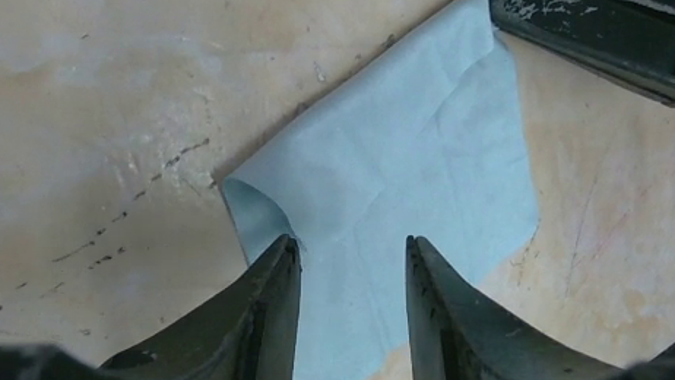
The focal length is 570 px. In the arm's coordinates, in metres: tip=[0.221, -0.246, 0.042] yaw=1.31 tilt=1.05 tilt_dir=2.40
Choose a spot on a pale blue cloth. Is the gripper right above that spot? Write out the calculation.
Pale blue cloth: at (415, 148)
Spot straight below the gripper: (289, 241)
Error right in the picture ~ 0.052 m
Error up in the picture ~ 0.029 m
Picture right, in the arm's axes = (cos(yaw), sin(yaw)) = (cos(1.31), sin(1.31)) = (0.258, 0.966)
Picture up, in the arm's axes = (-sin(yaw), cos(yaw)) = (-0.966, 0.258)
Move = error right * picture right + error up * picture up = 0.052 * (0.258, 0.966) + 0.029 * (-0.966, 0.258) = (-0.015, 0.058) m
New position = tip + move = (0.221, -0.246) + (-0.015, 0.058) = (0.206, -0.188) m
Length of the move = sqrt((-0.015)**2 + 0.058**2) = 0.060 m
Lined up (within 0.02 m)? 0.060 >= 0.02, so no
